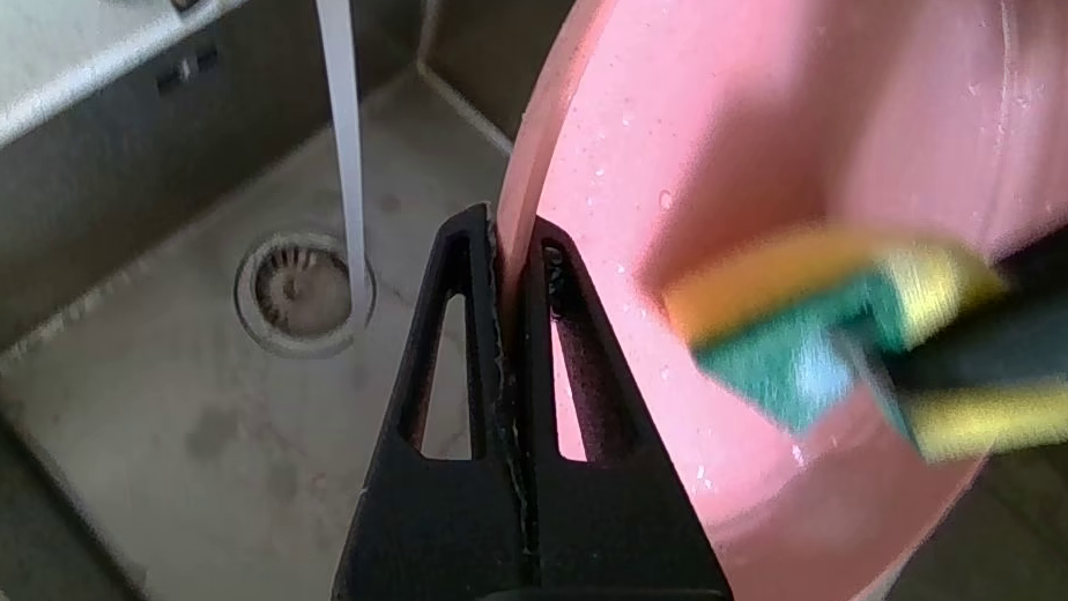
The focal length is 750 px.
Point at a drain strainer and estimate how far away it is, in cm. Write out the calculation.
Location: (294, 299)
Edges: (305, 232), (305, 356)
Span in the image = 356 - 232 = 124 px
True span ≈ 10.9 cm
Depth = focal length · true span / span in the image = 750 · 10.9 / 124 = 65.9 cm
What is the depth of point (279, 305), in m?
0.634
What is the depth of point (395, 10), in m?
0.645
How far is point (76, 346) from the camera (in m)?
0.600
